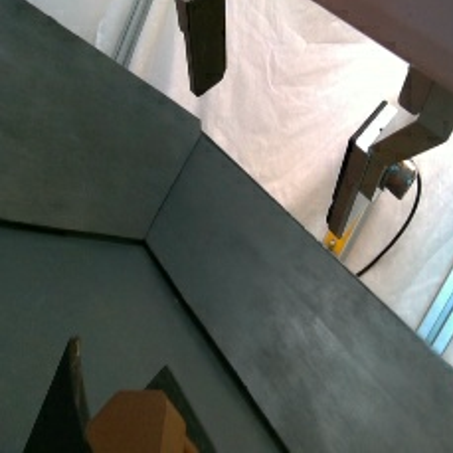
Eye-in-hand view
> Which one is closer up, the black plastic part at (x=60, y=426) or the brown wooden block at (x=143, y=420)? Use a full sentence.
Between the black plastic part at (x=60, y=426) and the brown wooden block at (x=143, y=420), the one more in the foreground is the brown wooden block.
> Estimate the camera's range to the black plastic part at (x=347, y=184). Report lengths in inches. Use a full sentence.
The z-distance from the camera to the black plastic part at (x=347, y=184) is 4.7 inches.
